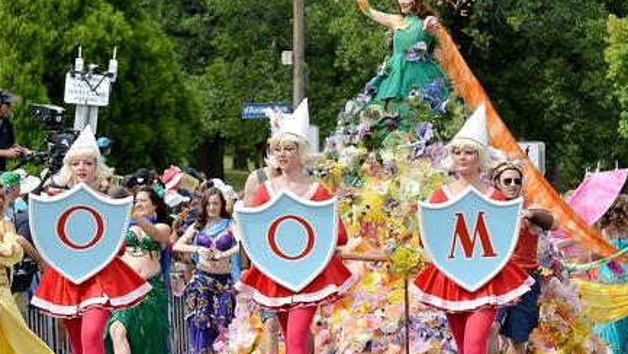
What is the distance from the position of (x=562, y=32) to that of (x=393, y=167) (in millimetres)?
31029

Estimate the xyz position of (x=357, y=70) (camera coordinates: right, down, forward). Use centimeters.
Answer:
(95, -233, 5093)

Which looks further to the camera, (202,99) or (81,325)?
(202,99)

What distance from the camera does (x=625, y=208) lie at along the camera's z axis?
82.8 ft

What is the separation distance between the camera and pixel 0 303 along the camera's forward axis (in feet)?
62.3

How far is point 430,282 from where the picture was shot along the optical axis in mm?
14619

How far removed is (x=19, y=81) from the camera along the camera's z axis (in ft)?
120

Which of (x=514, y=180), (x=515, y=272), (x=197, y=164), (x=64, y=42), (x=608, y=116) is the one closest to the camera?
(x=515, y=272)

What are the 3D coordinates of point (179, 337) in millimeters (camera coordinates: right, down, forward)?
(-1445, 1717, 24922)

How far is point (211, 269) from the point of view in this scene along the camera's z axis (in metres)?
22.2

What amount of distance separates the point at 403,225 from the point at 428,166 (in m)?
0.58

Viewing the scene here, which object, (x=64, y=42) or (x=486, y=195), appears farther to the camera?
(x=64, y=42)

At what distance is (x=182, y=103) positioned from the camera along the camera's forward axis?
134 feet

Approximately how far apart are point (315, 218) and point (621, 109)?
115 ft

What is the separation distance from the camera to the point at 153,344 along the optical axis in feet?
68.6

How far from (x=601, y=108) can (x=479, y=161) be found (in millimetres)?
35812

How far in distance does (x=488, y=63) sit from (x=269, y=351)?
113ft

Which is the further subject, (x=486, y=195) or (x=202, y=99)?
(x=202, y=99)

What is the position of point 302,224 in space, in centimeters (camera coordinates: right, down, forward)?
(-7, 30, 1490)

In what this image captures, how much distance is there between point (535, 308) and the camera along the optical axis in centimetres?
1832

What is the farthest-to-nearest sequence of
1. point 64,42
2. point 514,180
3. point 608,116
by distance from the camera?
point 608,116 → point 64,42 → point 514,180

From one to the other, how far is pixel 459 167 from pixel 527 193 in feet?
18.8

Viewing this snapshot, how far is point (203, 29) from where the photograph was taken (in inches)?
2207
